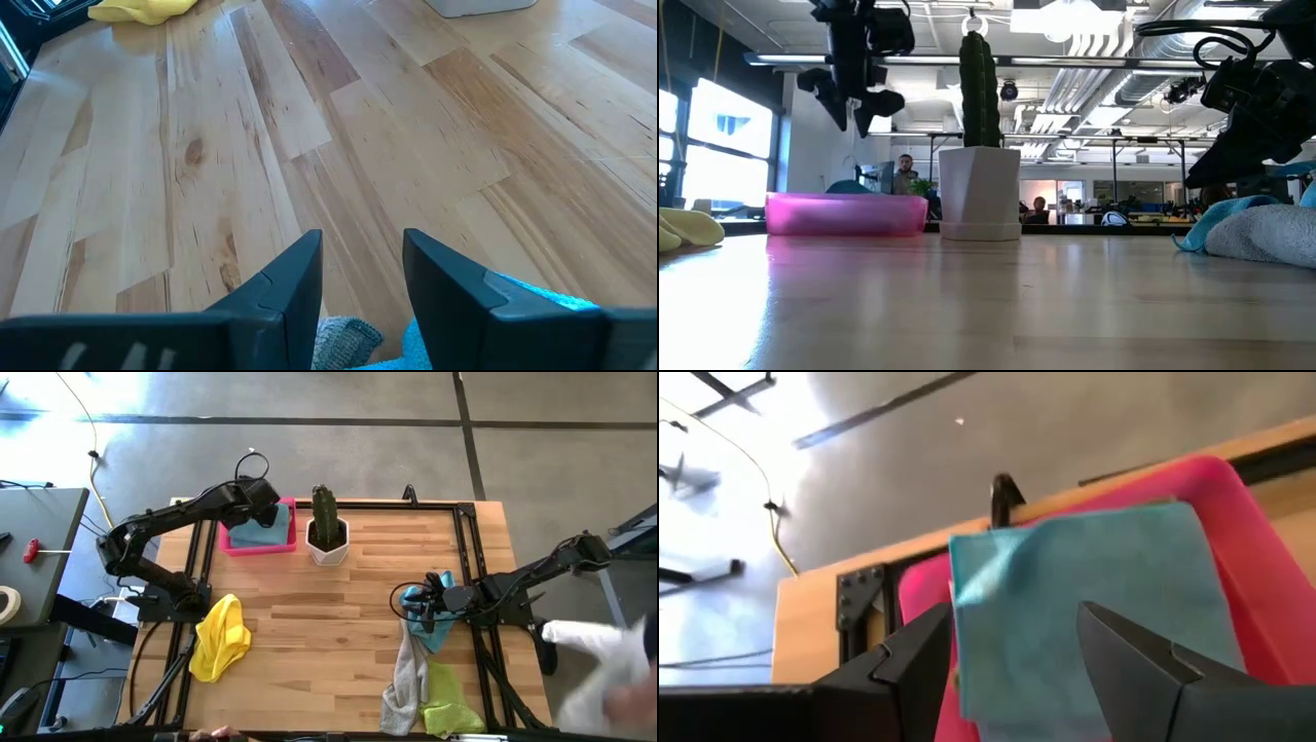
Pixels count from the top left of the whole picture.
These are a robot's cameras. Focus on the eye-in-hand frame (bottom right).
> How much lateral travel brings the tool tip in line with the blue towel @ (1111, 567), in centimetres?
right 7 cm
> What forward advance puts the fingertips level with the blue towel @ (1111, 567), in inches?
5 in
